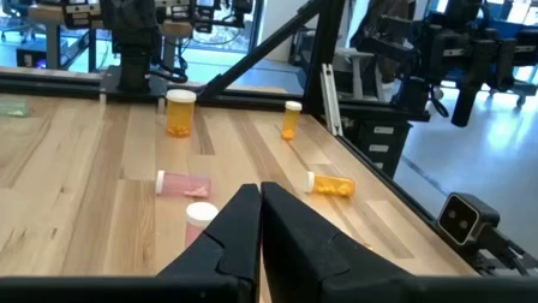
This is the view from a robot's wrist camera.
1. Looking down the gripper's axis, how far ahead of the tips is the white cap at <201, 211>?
184 mm
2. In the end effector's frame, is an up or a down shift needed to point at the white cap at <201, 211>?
down
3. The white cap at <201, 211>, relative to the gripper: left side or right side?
left
